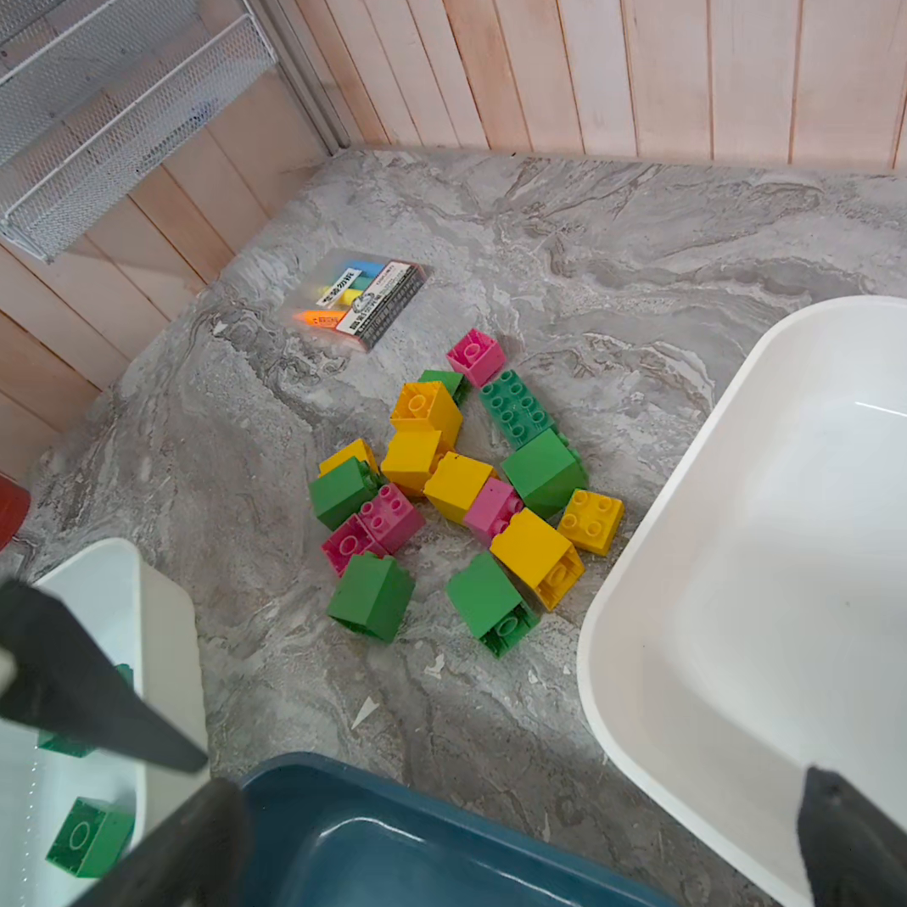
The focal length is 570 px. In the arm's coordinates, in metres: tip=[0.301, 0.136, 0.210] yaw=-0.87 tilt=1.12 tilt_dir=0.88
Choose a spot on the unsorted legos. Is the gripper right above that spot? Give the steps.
Unsorted legos: at (462, 495)
Spot straight below the gripper: (664, 875)
Offset right in the picture ≈ -0.091 m
Offset up in the picture ≈ 0.187 m
Picture right, in the arm's axes = (cos(yaw), sin(yaw)) = (cos(-0.87), sin(-0.87)) = (0.645, -0.764)
Picture up, in the arm's axes = (-sin(yaw), cos(yaw)) = (0.764, 0.645)
Move = offset right × picture right + offset up × picture up = -0.091 × (0.645, -0.764) + 0.187 × (0.764, 0.645) = (0.084, 0.190) m
Target = tip + move = (0.301, 0.136) + (0.084, 0.190) = (0.385, 0.326) m
Length of the move = √(0.084² + 0.190²) = 0.208 m
Lined up (within 0.02 m)? 0.208 ≥ 0.02, so no
